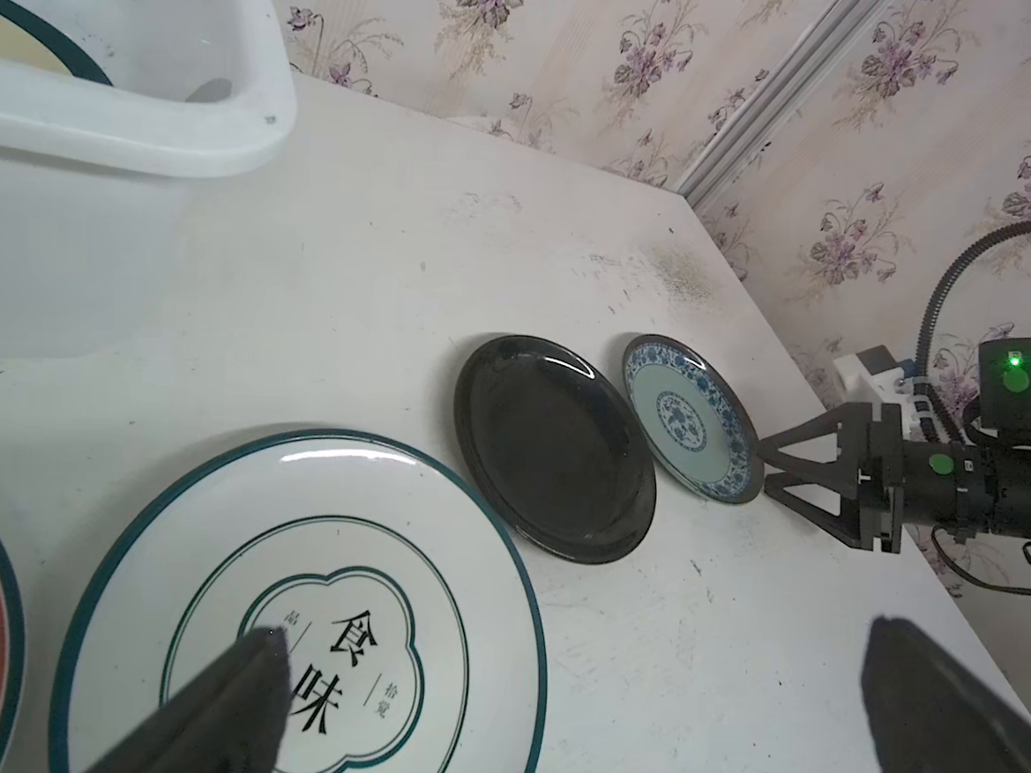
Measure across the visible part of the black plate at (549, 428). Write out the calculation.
Actual size ≈ 14.8 cm
Edges: (471, 355), (639, 540)
Size in pixels = sqrt((639 - 471)^2 + (540 - 355)^2) = 250 px
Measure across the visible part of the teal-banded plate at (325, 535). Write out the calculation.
Actual size ≈ 17.9 cm
Edges: (65, 641), (542, 641)
Size in pixels = 542 - 65 = 477 px
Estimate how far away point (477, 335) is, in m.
0.41
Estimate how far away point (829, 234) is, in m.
0.78
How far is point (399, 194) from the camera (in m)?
0.46
